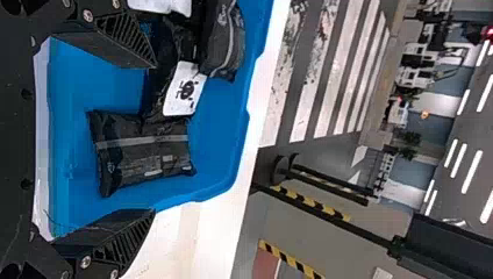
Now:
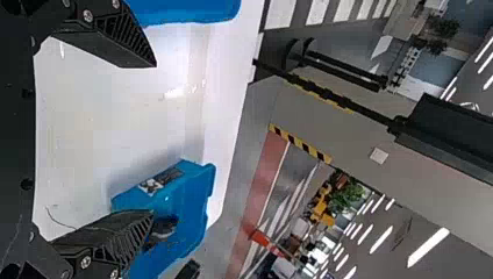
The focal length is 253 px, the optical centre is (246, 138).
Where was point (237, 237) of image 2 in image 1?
out of view
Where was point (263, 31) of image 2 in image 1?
hidden
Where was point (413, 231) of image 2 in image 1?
out of view
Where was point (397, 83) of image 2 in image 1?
[379, 186]
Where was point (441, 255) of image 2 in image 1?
out of view
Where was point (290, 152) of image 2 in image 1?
[282, 271]
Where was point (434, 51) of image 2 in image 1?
[406, 156]
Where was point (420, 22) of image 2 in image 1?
[388, 135]
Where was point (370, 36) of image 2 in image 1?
[347, 147]
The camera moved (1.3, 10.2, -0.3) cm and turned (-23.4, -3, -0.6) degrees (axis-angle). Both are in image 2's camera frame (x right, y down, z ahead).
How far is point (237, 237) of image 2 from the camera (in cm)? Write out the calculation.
In image 1: out of view, so can't triangulate
Estimated depth ≈ 432.2 cm
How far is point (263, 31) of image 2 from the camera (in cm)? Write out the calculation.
In image 1: hidden, so can't triangulate
Estimated depth ≈ 194.9 cm
